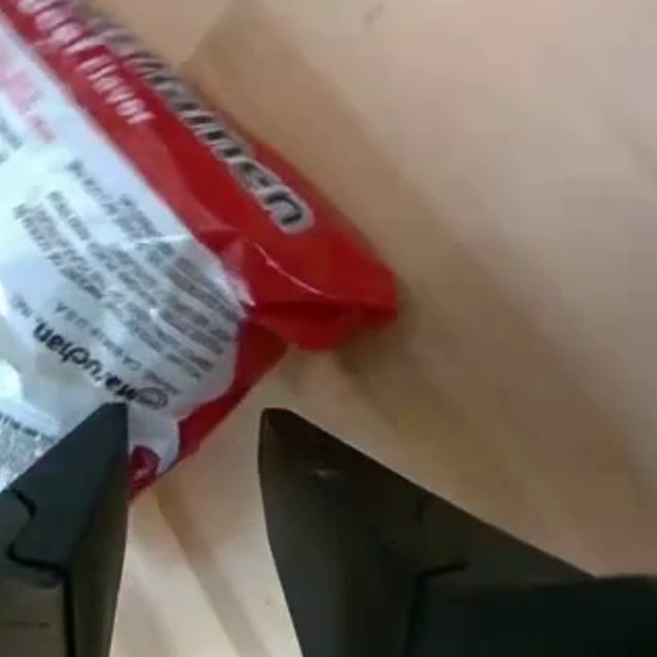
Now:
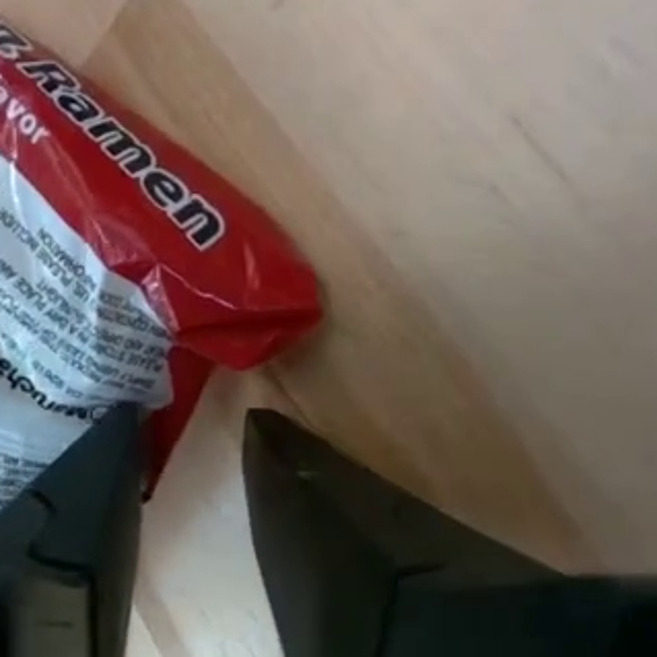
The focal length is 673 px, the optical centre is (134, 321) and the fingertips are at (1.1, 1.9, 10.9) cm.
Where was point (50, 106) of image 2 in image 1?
[153, 96]
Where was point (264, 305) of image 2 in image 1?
[342, 295]
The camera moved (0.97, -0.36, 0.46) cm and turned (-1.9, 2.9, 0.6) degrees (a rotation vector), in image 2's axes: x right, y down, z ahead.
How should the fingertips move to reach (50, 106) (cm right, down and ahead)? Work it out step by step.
In image 1: (153, 96)
Lens distortion: small
With the camera's turn undone = (153, 96) rotated by (1.9, -2.9, -0.6) degrees = (116, 71)
Shift in x = 116 - 50 = 66 px
Pixels from centre = 116 - 134 = -18 px
Depth = (focal length · move right - pixels from centre · move ahead) / shift = (673 · 0.97 - (-18) · 0.46) / 66 = (652.81 - (-8.28)) / 66 = 661.09 / 66 = 10.0 cm
Right of the camera = (x - centre x) · depth / focal length = (50 - 134) · 10.0 / 673 = -1.2 cm
Down from the camera = (y - centre y) · depth / focal length = (106 - 321) · 10.0 / 673 = -3.2 cm
From the fingertips = (right, down, depth) - fingertips = (-1.2, -3.2, 10.0) - (1.1, 1.9, 10.9) = (-2.3, -5.1, -0.9) cm
Between the fingers? no
